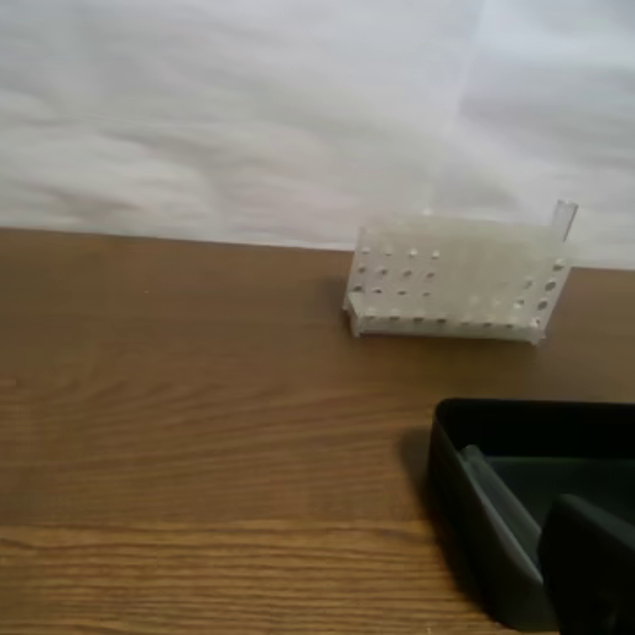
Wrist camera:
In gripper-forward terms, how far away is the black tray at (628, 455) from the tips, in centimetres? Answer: 24.0 centimetres along the approach axis.
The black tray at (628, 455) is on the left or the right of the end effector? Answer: Looks like right.
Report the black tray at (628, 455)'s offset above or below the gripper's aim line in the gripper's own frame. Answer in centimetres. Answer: It's 18.0 centimetres down.
